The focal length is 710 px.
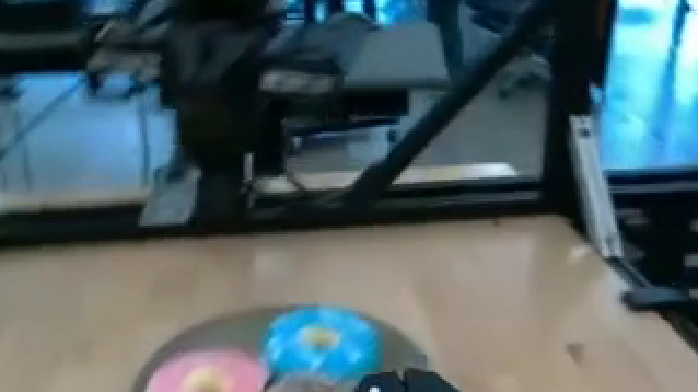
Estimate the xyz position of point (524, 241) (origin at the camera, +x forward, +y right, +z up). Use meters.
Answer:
(0.712, 0.174, -0.047)

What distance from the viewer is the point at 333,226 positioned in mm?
754

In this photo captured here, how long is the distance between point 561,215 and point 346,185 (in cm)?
23.4

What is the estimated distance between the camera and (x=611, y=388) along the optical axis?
0.480 meters

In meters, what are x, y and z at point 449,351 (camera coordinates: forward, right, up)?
(0.528, 0.076, -0.117)

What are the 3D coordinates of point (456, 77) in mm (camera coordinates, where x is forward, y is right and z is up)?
(771, 113, 124)

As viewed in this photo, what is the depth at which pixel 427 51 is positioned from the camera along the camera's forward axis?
1.333 metres

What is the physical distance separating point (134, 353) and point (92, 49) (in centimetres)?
22.6

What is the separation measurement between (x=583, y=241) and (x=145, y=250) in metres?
0.437

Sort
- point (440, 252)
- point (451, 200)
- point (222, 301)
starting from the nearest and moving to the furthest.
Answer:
point (222, 301) → point (440, 252) → point (451, 200)

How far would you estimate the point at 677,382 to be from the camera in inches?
19.08

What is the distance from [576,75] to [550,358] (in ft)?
1.112

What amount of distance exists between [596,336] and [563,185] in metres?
0.255

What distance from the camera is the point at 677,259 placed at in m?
0.820

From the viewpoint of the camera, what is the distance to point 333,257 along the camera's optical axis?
2.253ft

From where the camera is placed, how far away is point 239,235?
0.735m

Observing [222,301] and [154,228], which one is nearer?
[222,301]

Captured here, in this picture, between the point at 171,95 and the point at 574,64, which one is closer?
the point at 171,95

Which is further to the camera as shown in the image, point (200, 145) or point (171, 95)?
point (200, 145)

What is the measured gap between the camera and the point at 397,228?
747 millimetres

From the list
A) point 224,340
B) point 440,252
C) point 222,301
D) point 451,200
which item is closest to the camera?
point 224,340

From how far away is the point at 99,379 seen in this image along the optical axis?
19.56 inches

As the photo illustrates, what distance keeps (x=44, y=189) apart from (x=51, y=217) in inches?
4.52
